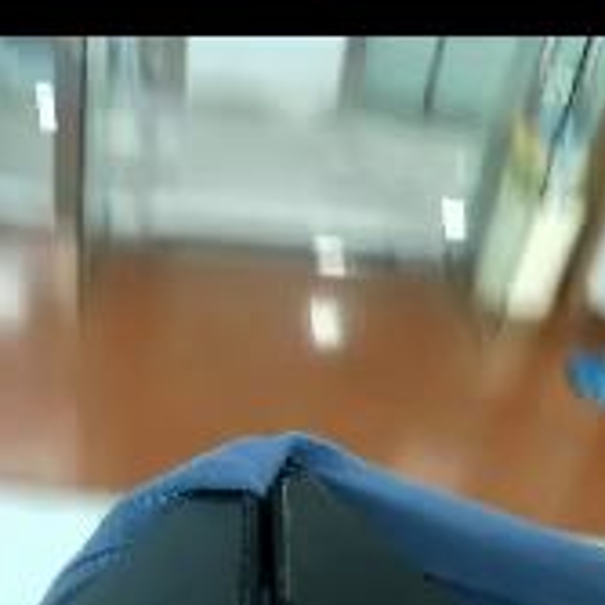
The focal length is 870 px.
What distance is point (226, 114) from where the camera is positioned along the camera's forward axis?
1.781m

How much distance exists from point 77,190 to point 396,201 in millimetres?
696

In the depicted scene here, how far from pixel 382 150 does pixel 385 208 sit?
0.133m

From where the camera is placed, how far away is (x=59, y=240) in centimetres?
172.5

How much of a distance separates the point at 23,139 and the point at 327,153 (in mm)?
621

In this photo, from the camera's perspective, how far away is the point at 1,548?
874 millimetres

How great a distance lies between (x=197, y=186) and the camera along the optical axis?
1832 mm

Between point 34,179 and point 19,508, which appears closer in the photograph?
point 19,508

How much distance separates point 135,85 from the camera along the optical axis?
5.555ft

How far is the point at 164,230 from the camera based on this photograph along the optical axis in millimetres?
1877

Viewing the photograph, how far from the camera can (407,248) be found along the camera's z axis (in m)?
2.024

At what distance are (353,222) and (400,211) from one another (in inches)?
4.31

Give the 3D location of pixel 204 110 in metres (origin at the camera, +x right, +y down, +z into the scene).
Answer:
(-0.196, -0.384, 1.764)

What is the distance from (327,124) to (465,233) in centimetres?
42.8

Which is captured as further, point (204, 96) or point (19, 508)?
point (204, 96)

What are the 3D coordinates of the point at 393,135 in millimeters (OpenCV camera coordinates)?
(193, -356, 1890)

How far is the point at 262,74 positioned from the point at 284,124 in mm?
116

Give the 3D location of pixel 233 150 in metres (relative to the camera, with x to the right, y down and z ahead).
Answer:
(-0.143, -0.315, 1.820)

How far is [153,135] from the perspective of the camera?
1755mm

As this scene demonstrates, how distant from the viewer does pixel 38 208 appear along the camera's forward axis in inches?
69.03
